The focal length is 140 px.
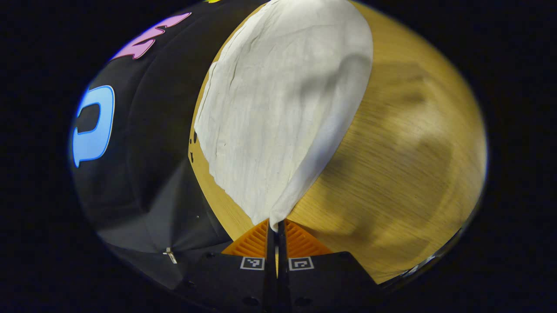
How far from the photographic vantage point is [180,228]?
0.511m

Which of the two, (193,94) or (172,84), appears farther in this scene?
(193,94)

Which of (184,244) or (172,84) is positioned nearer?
(172,84)

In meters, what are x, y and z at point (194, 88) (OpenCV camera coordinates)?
(-0.393, -0.373, 0.487)

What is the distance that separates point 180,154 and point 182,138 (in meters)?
0.098

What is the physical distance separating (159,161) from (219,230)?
0.515m

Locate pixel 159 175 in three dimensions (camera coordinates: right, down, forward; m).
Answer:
(-0.590, 0.093, 0.502)

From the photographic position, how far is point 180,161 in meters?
0.612

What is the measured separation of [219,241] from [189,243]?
0.584 feet

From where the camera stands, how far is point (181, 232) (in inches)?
19.86

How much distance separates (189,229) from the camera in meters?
0.539

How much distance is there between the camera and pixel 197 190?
0.650 m

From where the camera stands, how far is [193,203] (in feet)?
2.000

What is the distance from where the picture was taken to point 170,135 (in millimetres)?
501

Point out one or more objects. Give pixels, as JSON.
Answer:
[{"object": "white trousers", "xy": [278, 108]}, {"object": "black booth wall", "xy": [143, 143]}, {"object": "wooden table", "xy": [391, 143]}]

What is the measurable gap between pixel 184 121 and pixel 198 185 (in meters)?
0.389

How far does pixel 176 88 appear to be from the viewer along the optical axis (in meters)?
0.408
